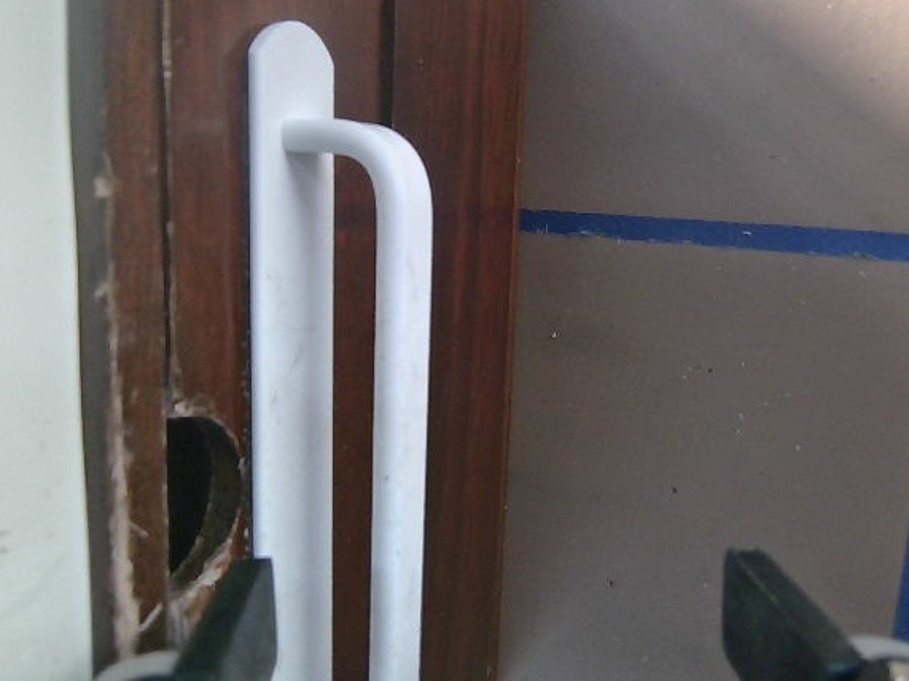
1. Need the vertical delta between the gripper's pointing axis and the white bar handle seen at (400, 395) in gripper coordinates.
38 mm up
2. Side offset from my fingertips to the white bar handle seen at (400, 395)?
20 mm left
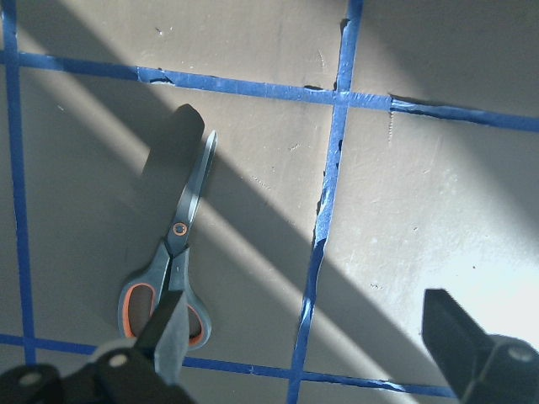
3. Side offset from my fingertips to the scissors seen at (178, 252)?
91 mm left
